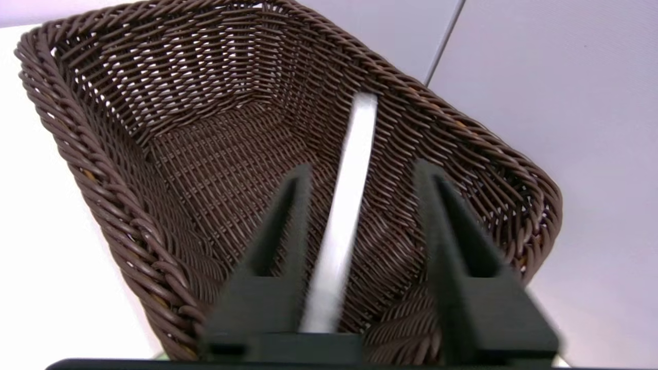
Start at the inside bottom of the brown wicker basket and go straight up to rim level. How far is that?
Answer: 9.4 centimeters
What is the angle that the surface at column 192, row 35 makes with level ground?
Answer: 79°
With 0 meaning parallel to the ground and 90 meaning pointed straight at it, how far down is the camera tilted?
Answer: 49°
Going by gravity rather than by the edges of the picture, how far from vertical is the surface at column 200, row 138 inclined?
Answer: 85°
